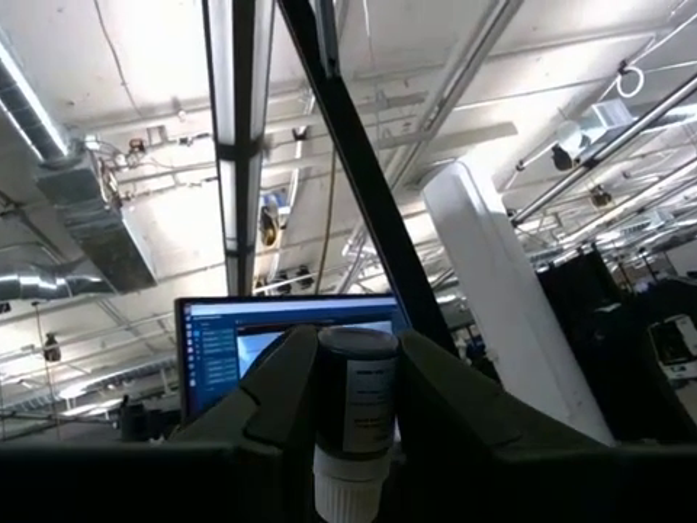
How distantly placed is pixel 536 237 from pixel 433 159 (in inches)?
74.02

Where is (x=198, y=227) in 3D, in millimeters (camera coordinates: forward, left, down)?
(3469, 1138, -256)

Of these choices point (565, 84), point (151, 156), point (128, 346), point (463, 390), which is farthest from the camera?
point (128, 346)

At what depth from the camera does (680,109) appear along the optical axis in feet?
13.215

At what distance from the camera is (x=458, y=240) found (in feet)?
12.537

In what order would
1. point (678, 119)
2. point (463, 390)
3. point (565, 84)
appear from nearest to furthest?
point (463, 390), point (565, 84), point (678, 119)

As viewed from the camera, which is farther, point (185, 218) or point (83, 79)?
point (185, 218)

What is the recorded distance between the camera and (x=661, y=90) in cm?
400.7

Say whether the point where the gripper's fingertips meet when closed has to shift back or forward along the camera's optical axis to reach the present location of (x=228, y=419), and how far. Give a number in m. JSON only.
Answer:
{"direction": "back", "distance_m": 0.046}

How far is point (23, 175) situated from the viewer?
97.72 inches

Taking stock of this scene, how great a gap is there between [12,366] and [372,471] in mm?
5120

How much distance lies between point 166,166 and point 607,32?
3096 mm

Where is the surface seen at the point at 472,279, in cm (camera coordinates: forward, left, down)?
(372.7, -94.9, 14.2)

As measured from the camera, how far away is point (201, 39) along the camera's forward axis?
216.7 cm

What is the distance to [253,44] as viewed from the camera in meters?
1.507

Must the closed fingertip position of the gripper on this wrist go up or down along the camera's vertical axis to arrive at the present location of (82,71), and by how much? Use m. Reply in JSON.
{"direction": "up", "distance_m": 0.894}

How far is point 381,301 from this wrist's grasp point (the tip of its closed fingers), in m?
1.029

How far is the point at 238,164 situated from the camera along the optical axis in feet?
7.024

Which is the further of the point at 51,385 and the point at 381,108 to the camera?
the point at 51,385

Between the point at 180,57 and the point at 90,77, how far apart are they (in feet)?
1.405

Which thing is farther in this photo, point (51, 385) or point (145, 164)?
point (51, 385)

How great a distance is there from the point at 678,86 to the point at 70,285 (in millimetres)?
4719

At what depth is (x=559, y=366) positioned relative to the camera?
330.6 cm

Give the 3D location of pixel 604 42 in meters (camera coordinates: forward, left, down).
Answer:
(3.425, -1.782, -1.528)

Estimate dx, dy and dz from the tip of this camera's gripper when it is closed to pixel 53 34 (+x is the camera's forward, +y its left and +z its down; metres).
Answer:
(1.758, 1.240, -0.973)

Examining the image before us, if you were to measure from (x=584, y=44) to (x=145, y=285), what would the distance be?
357.4 cm

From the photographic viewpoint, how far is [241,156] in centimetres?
207.9
